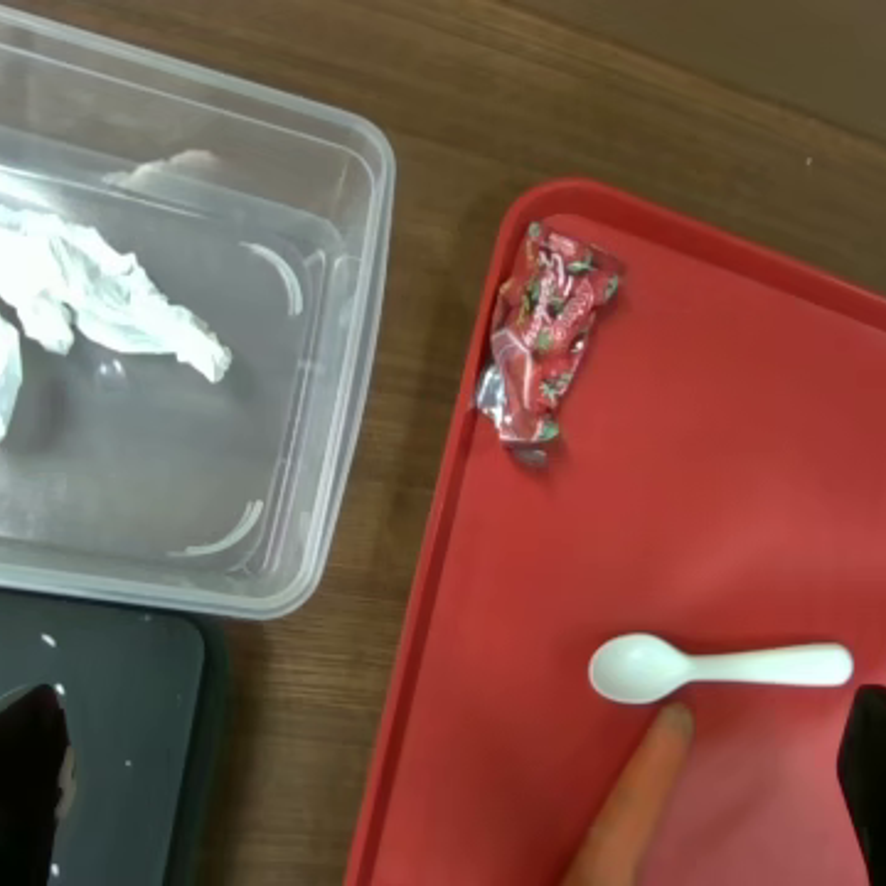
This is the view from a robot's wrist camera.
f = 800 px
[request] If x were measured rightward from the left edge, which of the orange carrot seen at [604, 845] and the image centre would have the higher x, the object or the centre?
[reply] The object.
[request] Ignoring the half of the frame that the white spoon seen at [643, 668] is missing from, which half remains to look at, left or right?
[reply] Right.
